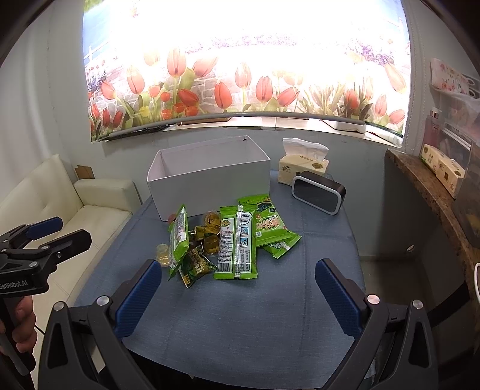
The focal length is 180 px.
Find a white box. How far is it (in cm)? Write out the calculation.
Location: (205, 176)
Edges: (149, 188), (270, 164)
Span in the image = √((270 − 149)² + (188 − 164)²) = 123 px
Actual span ≈ 28.1 cm
Distance = focal length × actual span / span in the image = 180 × 28.1 / 123 = 41.1 cm
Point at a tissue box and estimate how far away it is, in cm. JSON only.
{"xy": [292, 165], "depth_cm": 48.8}
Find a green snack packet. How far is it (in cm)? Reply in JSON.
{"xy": [270, 229], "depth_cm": 35.7}
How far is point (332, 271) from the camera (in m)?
0.086
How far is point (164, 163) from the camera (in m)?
0.550
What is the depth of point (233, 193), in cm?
44.3
